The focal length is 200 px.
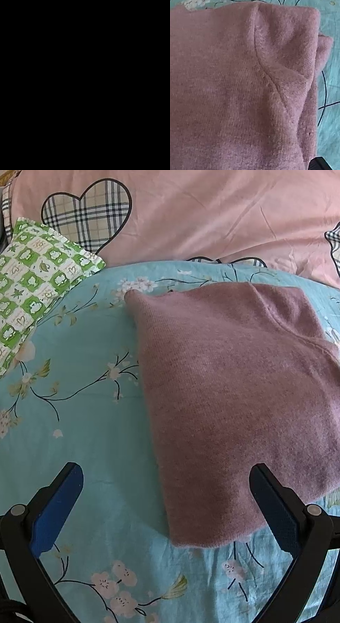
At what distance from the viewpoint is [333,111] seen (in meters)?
0.22

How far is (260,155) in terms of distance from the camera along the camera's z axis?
0.14 meters

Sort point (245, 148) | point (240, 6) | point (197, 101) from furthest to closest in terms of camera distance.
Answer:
1. point (240, 6)
2. point (197, 101)
3. point (245, 148)

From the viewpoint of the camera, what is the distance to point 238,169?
13.7 centimetres

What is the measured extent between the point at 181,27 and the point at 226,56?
10.0 cm

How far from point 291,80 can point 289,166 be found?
0.225ft

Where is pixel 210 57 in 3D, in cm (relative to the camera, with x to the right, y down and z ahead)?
(-4.6, -2.8, 20.4)

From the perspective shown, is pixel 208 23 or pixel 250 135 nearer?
pixel 250 135

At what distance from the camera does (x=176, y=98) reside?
0.562 feet

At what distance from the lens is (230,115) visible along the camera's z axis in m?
0.15

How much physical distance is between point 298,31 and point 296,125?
101mm

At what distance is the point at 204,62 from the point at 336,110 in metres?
0.15

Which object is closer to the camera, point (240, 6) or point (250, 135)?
point (250, 135)

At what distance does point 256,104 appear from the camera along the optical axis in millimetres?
156

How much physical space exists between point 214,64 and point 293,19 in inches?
3.89

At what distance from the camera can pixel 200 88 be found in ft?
0.57

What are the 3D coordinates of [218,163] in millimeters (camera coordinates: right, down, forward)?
(-26, 57, 137)

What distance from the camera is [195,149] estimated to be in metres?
0.14

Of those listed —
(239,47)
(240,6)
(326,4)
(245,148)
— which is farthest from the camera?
(326,4)

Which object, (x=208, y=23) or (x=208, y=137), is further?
(x=208, y=23)

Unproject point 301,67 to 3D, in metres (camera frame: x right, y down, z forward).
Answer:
(0.044, -0.016, 0.185)

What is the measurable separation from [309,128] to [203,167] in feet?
0.30

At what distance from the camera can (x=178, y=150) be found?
142mm
